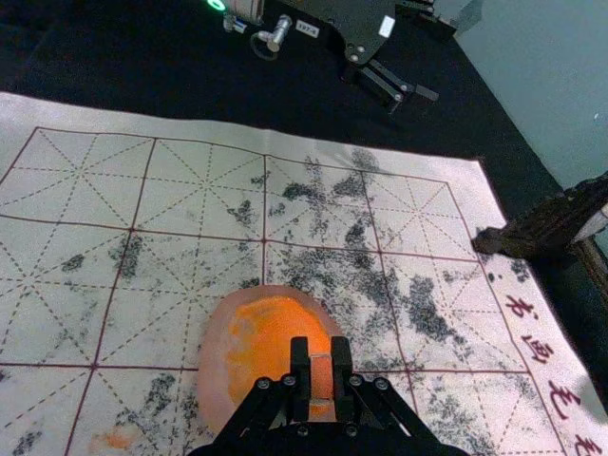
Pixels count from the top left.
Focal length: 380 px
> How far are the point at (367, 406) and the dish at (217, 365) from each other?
About 4.4 in
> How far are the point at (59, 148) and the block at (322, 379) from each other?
About 11.4 in
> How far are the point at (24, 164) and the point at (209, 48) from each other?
About 10.0 in
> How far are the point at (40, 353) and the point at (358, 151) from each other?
About 12.5 in
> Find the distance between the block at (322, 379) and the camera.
About 6.1 in
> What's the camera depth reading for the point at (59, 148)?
About 12.1 in
